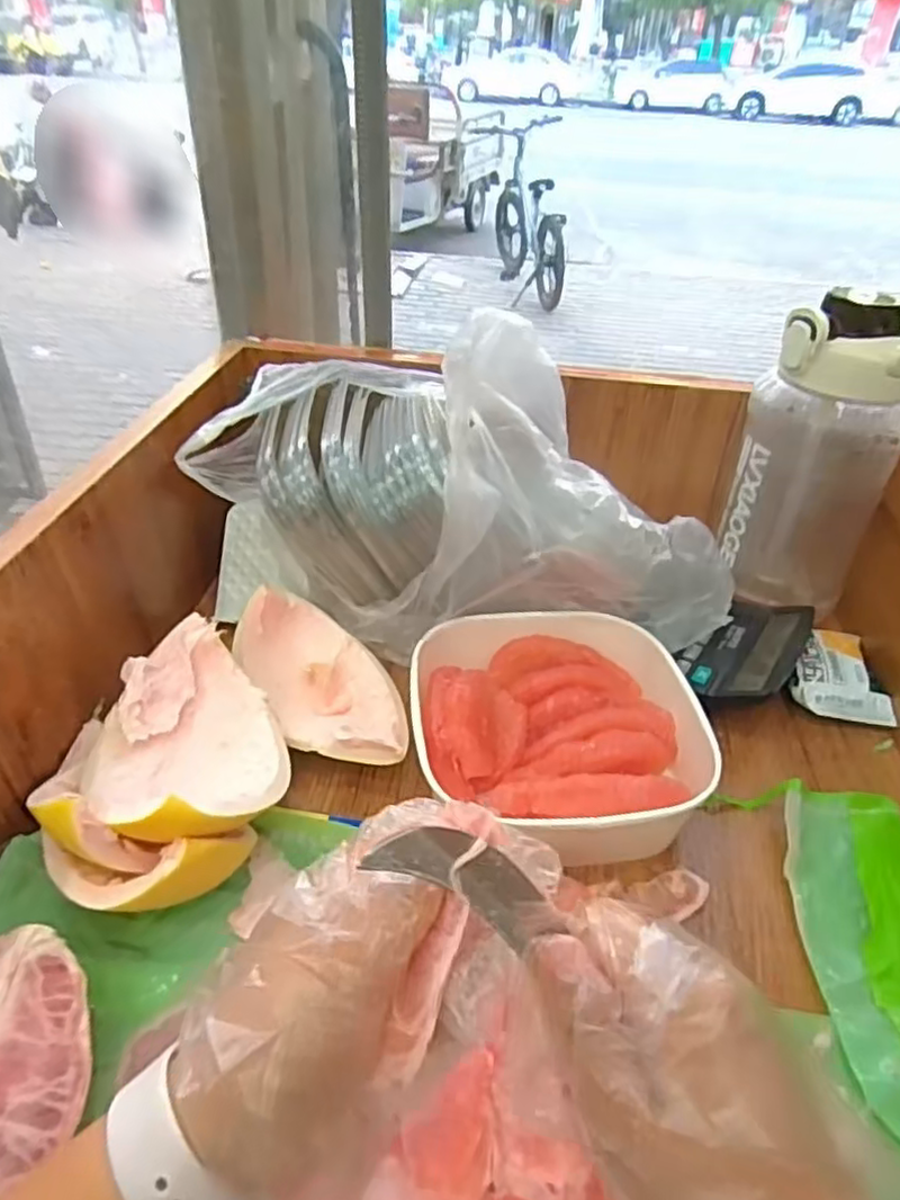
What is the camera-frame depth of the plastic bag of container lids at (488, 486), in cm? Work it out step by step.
Edges: (221, 560), (717, 542)
Real size across the line of sight ≈ 32.3 cm
Size in pixels = √((717 − 221)² + (560 − 542)²) = 496 px
Focal length ≈ 730 px
Distance = focal length × real size / size in pixels = 730 × 32.3 / 496 = 47.5 cm
